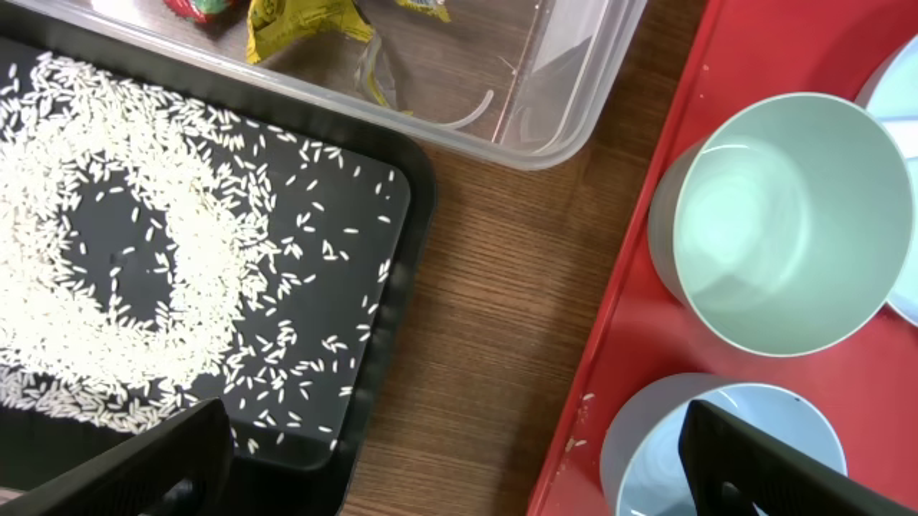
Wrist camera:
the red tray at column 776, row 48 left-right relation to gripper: right
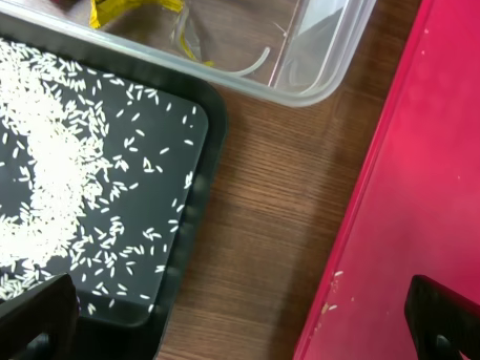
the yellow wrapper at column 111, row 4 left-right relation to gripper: left
